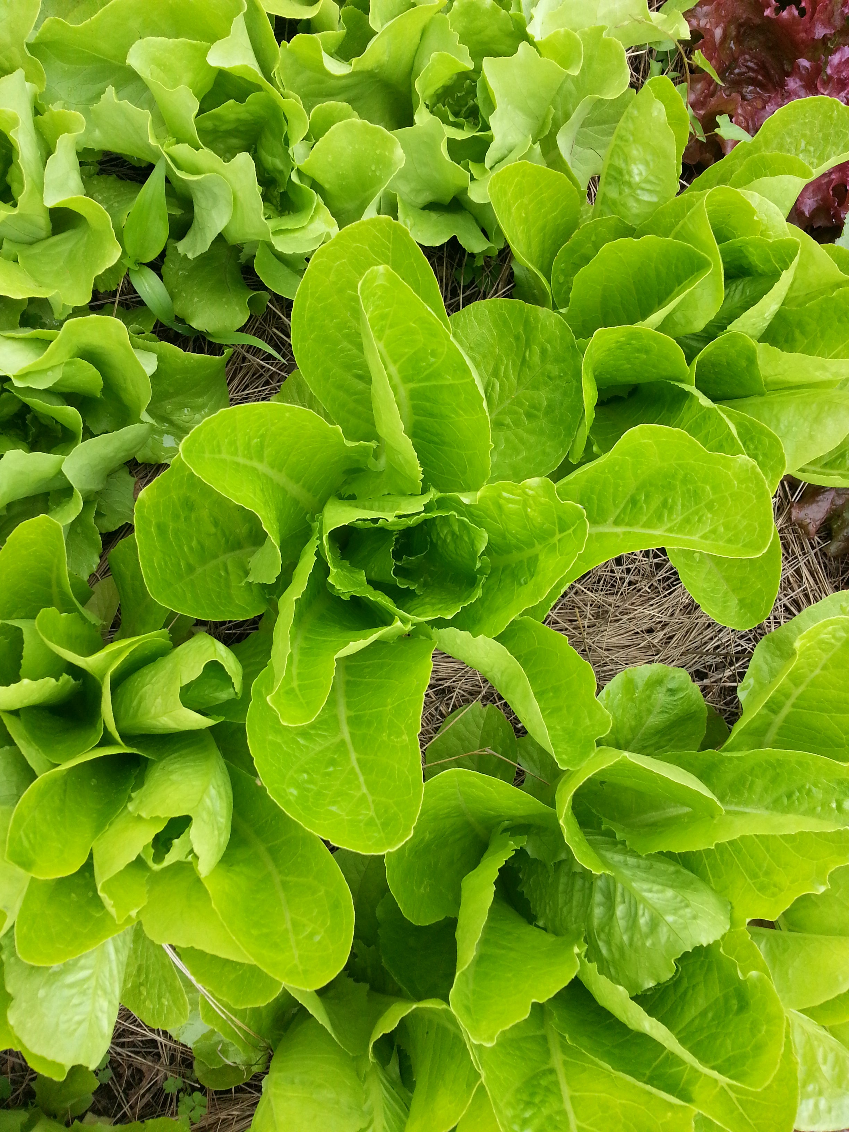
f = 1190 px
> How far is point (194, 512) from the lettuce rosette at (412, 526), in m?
My estimate is 0.105m.
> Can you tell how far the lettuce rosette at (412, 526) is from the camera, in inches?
The lettuce rosette at (412, 526) sits about 22.6in away.
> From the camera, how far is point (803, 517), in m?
Close to 0.723m.
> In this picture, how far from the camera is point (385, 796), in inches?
Close to 20.0in.
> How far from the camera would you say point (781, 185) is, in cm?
About 61.7cm from the camera.
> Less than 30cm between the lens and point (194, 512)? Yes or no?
No
